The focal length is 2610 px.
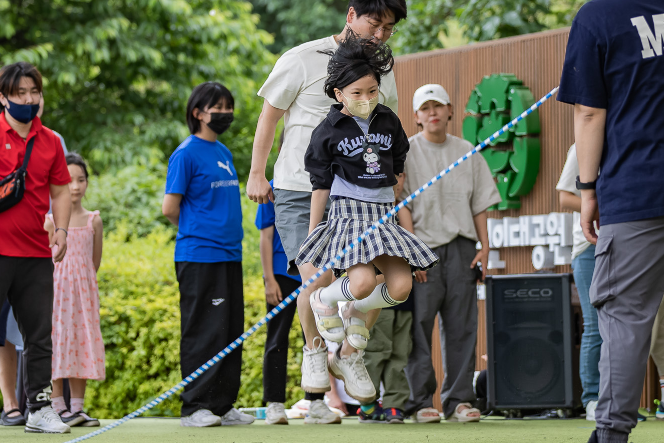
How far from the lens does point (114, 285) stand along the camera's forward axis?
19901 mm

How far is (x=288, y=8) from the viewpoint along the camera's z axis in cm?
5004

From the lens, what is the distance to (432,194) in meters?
14.3

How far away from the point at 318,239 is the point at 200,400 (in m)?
3.01

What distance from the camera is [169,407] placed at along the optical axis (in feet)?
64.3

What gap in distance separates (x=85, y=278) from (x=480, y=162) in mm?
2441

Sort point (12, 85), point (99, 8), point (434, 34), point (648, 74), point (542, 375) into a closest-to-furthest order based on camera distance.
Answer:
point (648, 74) < point (12, 85) < point (542, 375) < point (434, 34) < point (99, 8)

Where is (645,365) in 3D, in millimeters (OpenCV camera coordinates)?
(879, 402, 7336)

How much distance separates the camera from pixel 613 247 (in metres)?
7.46

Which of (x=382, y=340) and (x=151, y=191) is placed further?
(x=151, y=191)

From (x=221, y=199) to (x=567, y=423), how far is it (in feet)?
6.79

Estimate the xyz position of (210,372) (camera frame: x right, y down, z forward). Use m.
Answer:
(-0.61, 0.76, 13.18)

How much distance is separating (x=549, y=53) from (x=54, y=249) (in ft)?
14.2

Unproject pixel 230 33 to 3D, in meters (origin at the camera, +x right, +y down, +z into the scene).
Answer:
(-1.39, -2.56, 35.55)

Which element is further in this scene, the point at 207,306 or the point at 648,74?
the point at 207,306

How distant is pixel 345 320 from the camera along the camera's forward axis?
1052 cm

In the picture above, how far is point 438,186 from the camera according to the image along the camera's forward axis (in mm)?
14268

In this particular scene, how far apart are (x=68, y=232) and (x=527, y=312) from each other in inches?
107

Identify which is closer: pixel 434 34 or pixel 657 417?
pixel 657 417

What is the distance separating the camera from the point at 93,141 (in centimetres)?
3340

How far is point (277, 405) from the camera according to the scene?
1339cm

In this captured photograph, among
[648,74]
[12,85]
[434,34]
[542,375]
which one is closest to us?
[648,74]

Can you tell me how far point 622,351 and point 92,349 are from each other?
7545mm
